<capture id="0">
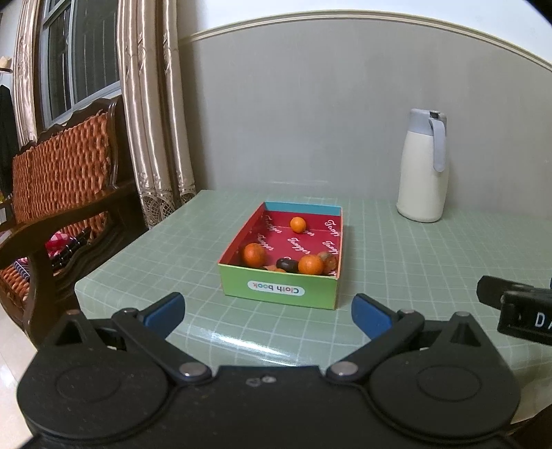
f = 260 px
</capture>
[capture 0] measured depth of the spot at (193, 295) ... 36.8 cm
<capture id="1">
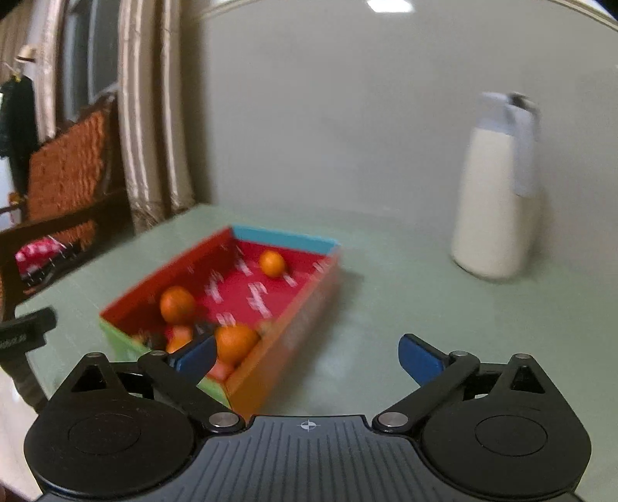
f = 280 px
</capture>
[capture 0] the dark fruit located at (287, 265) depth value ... 38.4 cm
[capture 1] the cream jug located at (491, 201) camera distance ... 31.0 cm
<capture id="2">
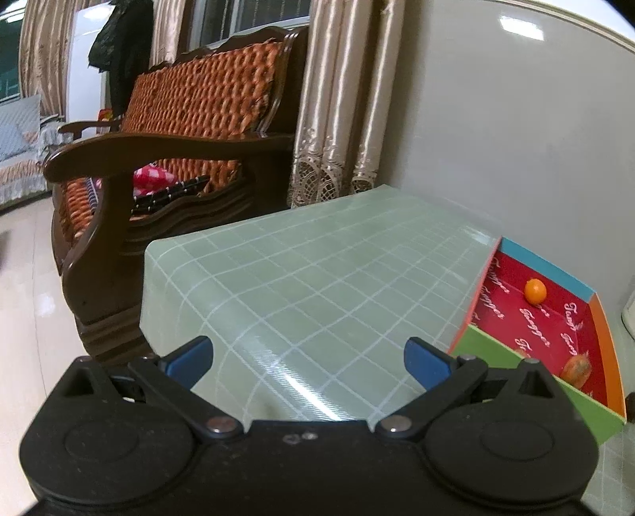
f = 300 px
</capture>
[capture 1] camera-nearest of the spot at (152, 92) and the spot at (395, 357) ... the spot at (395, 357)
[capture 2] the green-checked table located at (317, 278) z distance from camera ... 28.8 cm
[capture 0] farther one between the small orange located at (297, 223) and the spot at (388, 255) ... the small orange located at (297, 223)
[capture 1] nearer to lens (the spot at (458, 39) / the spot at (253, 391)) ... the spot at (253, 391)
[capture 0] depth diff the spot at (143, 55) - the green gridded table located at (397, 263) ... 14.6 cm
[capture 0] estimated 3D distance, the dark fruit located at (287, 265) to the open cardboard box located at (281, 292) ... 6.0 cm
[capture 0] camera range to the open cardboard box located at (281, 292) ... 33.2 cm
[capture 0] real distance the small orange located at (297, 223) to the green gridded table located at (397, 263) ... 20.6 cm
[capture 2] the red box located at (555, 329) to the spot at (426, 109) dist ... 52.0 cm
